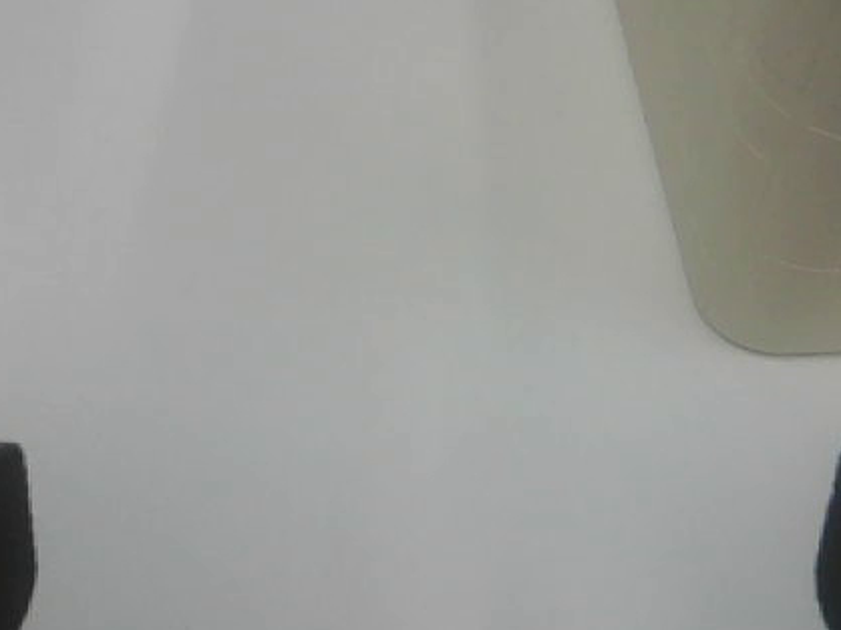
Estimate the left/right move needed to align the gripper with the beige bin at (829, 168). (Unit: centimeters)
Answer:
13.2 cm right
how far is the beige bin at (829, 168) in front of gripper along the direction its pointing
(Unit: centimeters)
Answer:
roughly 20.6 cm
